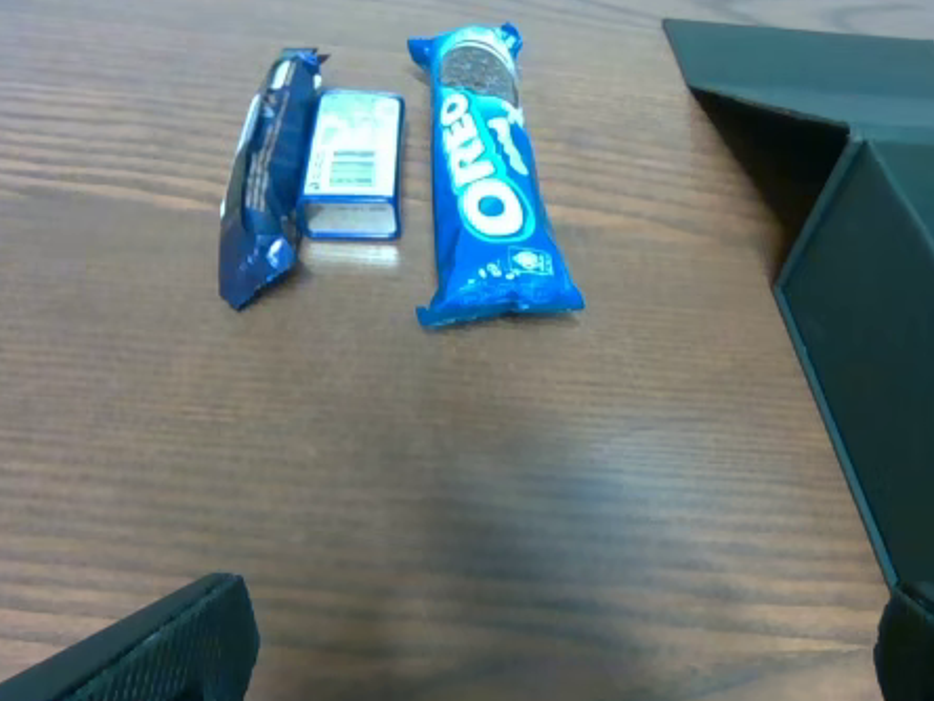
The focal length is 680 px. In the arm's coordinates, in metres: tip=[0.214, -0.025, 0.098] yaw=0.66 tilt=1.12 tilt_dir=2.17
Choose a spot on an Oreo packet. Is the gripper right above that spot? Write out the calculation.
Oreo packet: pixel (498, 257)
Where the gripper would land: below the picture
Gap right in the picture ≈ -0.012 m
Gap up in the picture ≈ 0.151 m
Picture right, in the arm's axes = (cos(yaw), sin(yaw)) = (cos(0.66), sin(0.66)) = (0.790, 0.613)
Picture up, in the arm's axes = (-sin(yaw), cos(yaw)) = (-0.613, 0.790)
Move = gap right × picture right + gap up × picture up = -0.012 × (0.790, 0.613) + 0.151 × (-0.613, 0.790) = (-0.102, 0.112) m
New position = tip + move = (0.214, -0.025) + (-0.102, 0.112) = (0.112, 0.087) m
Distance to move = √((-0.102)² + 0.112²) = 0.151 m
Lined up (within 0.02 m)? 0.151 ≥ 0.02, so no
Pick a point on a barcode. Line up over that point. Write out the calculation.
Barcode: pixel (353, 162)
Where the gripper would land: below the picture
Gap right in the picture ≈ -0.076 m
Gap up in the picture ≈ 0.209 m
Picture right, in the arm's axes = (cos(yaw), sin(yaw)) = (cos(0.66), sin(0.66)) = (0.790, 0.613)
Picture up, in the arm's axes = (-sin(yaw), cos(yaw)) = (-0.613, 0.790)
Move = gap right × picture right + gap up × picture up = -0.076 × (0.790, 0.613) + 0.209 × (-0.613, 0.790) = (-0.188, 0.119) m
New position = tip + move = (0.214, -0.025) + (-0.188, 0.119) = (0.026, 0.094) m
Distance to move = √((-0.188)² + 0.119²) = 0.222 m
Already lined up (within 0.02 m)? 0.222 ≥ 0.02, so no
